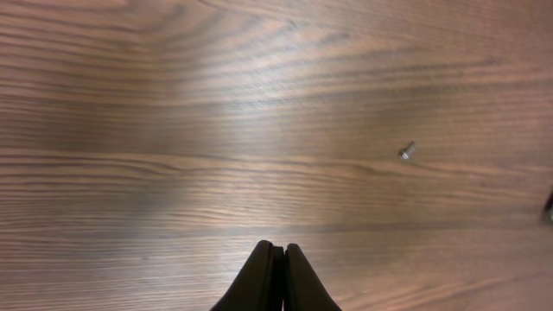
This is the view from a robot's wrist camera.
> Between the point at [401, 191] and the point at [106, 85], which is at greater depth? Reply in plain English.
The point at [401, 191], I'd say.
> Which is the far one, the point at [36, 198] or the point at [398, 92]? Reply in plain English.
The point at [398, 92].
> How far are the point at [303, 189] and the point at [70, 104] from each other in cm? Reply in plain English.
Best guess: 21 centimeters.
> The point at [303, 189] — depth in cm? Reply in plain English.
Depth: 28 centimeters.
